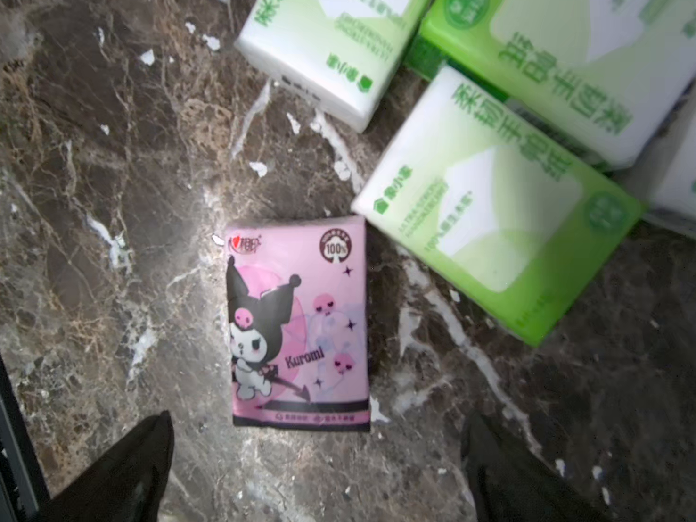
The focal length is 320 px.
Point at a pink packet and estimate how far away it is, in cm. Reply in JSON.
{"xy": [297, 265], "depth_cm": 10.9}
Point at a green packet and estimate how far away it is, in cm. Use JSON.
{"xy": [498, 208], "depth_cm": 9.7}
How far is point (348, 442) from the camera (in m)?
0.140
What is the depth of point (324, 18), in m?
0.101
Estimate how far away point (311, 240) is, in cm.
10.8
